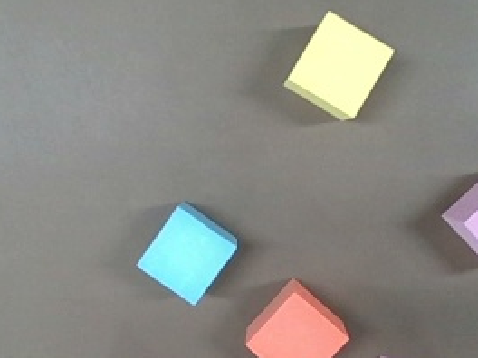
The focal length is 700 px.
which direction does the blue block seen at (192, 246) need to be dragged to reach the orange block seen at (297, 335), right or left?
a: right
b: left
a: right

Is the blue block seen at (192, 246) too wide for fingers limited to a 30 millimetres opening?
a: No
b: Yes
b: Yes

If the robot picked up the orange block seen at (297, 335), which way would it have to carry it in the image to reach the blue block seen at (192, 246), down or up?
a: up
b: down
a: up

